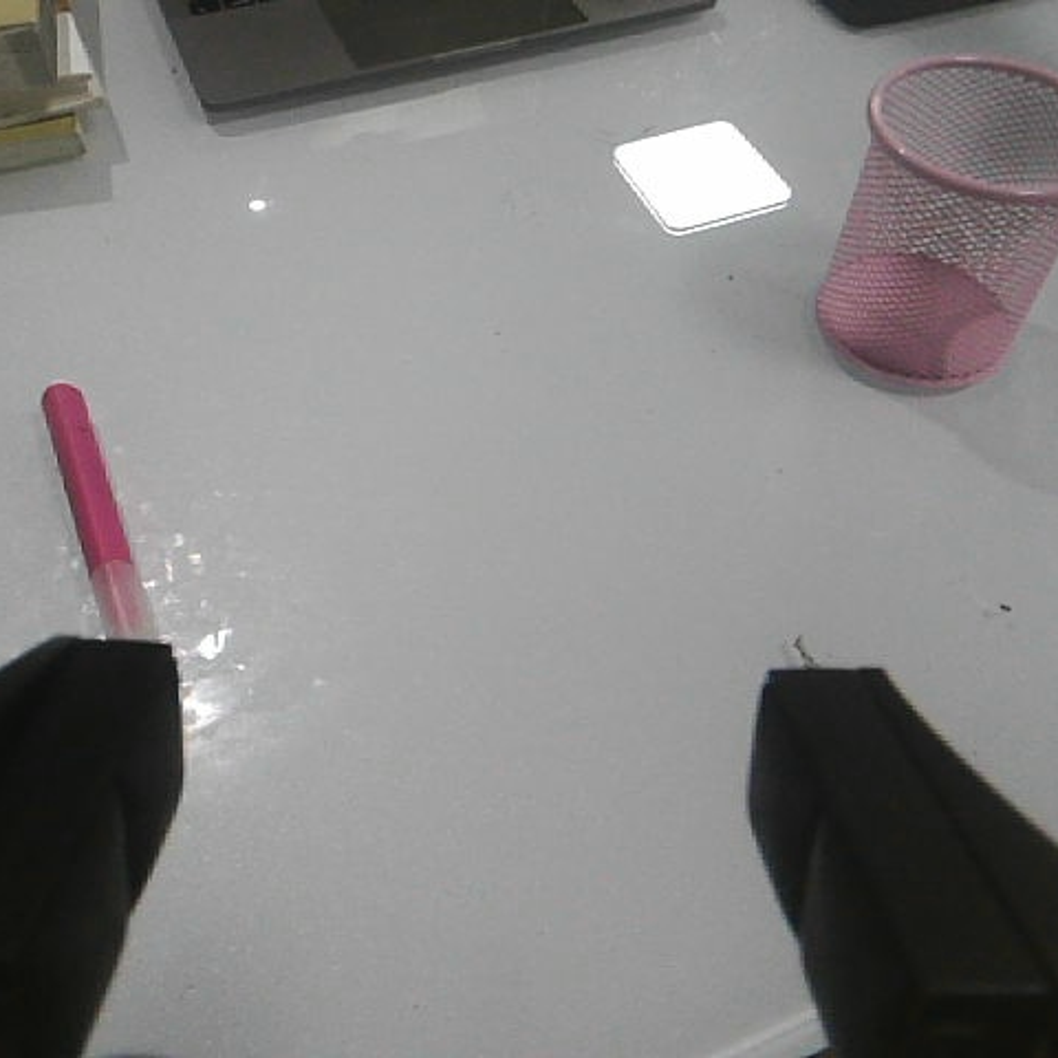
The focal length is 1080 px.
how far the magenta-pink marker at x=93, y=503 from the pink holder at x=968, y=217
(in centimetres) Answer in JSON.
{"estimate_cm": 32.5}
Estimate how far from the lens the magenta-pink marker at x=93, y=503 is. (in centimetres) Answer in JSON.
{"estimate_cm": 39.1}
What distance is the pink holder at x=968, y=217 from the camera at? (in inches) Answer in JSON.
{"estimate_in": 14.9}
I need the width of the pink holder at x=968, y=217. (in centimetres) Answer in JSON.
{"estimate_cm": 7.9}
